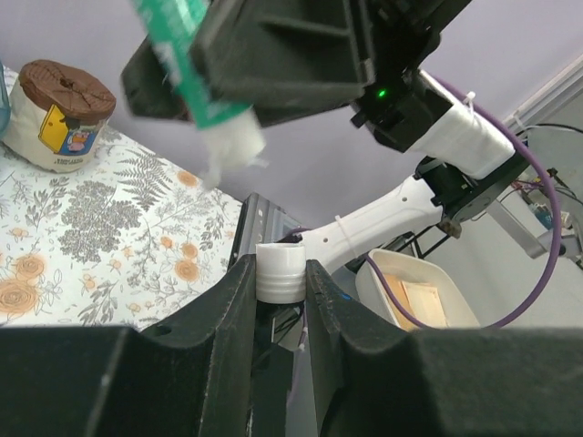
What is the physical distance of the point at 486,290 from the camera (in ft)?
7.92

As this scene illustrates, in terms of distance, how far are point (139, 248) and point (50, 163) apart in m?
0.17

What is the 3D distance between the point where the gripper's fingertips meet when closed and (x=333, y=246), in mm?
343

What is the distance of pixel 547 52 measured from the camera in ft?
1.94

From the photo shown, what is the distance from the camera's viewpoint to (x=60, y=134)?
1.539 ft

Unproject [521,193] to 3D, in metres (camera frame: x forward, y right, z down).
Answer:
(2.774, 1.861, -0.223)

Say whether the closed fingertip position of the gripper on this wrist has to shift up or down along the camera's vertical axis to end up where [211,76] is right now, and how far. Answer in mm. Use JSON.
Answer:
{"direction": "up", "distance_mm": 53}

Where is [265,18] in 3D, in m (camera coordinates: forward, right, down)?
(0.108, -0.006, -0.062)

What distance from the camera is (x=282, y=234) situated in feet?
2.54

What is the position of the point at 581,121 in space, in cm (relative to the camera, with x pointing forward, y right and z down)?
(63.5, 53.5, -18.1)

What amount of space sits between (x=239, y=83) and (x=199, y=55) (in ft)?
0.04

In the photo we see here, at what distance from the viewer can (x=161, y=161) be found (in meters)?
0.69

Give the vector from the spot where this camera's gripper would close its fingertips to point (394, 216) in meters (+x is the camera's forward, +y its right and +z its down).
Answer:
(0.321, 0.147, -0.025)

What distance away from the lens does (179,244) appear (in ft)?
1.90

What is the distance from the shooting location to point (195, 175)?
29.61 inches

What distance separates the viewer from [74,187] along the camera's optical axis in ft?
1.72

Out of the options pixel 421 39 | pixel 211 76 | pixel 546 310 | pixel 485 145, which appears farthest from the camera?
pixel 546 310

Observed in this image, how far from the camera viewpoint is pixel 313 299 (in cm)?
10.5

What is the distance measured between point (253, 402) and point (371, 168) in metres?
0.50

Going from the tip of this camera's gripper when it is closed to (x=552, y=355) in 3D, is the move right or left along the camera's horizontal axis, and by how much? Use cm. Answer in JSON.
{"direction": "right", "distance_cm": 2.6}

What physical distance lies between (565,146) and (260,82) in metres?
3.65

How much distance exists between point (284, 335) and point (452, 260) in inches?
98.69

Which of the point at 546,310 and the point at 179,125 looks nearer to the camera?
the point at 179,125

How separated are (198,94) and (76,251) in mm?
446

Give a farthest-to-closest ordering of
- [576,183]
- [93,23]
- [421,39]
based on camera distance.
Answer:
1. [576,183]
2. [93,23]
3. [421,39]

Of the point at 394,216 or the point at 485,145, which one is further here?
the point at 394,216
